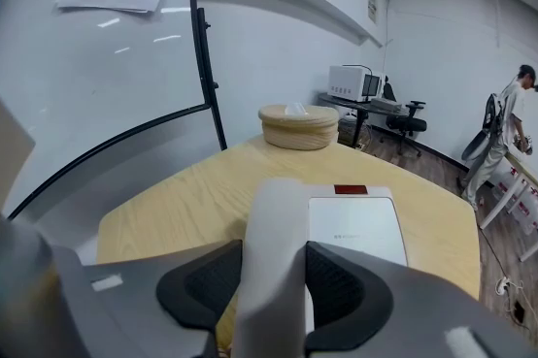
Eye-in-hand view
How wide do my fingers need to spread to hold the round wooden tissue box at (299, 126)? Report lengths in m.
About 0.09 m, judging by the image.
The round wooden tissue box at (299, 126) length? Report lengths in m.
0.19 m.
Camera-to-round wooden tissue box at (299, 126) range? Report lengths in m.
It's 0.32 m away.
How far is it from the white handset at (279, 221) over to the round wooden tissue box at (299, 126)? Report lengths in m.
0.26 m
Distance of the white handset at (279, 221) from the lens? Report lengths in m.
Around 0.11 m.
